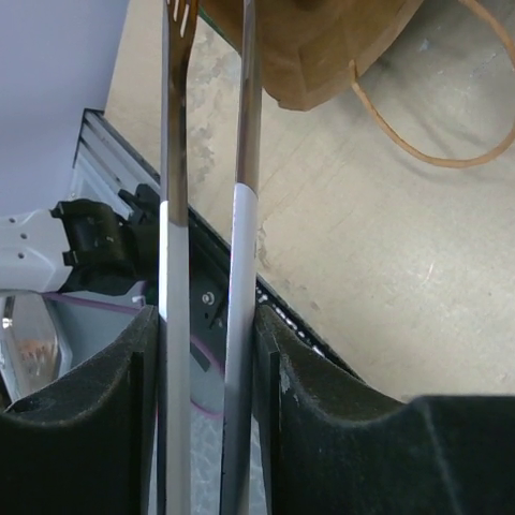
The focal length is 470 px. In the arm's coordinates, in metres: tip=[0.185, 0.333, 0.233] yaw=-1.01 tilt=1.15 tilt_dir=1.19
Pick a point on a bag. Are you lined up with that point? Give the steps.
Bag: at (325, 38)
Where the gripper would land if it went straight down: (493, 273)
Offset right in the image ≈ -0.096 m
Offset up in the image ≈ 0.161 m
Image right, in the arm's axes = (cos(yaw), sin(yaw)) = (cos(-1.01), sin(-1.01)) = (0.532, -0.847)
Image up, in the arm's axes = (-sin(yaw), cos(yaw)) = (0.847, 0.532)
Move = offset right × image right + offset up × image up = -0.096 × (0.532, -0.847) + 0.161 × (0.847, 0.532) = (0.085, 0.167) m
Goal = tip + move = (0.185, 0.333) + (0.085, 0.167) = (0.270, 0.500) m
Length of the move = √(0.085² + 0.167²) = 0.187 m
Lined up (within 0.02 m)? 0.187 ≥ 0.02, so no
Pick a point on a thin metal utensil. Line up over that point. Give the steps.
Thin metal utensil: at (174, 47)
Where the gripper would land if it went straight down: (493, 273)
Offset right in the image ≈ -0.017 m
Offset up in the image ≈ 0.088 m
Image right, in the arm's axes = (cos(yaw), sin(yaw)) = (cos(-1.01), sin(-1.01)) = (0.532, -0.847)
Image up, in the arm's axes = (-sin(yaw), cos(yaw)) = (0.847, 0.532)
Move = offset right × image right + offset up × image up = -0.017 × (0.532, -0.847) + 0.088 × (0.847, 0.532) = (0.065, 0.061) m
Goal = tip + move = (0.185, 0.333) + (0.065, 0.061) = (0.250, 0.394) m
Length of the move = √(0.065² + 0.061²) = 0.089 m
Lined up before the move (within 0.02 m)? 0.089 ≥ 0.02, so no
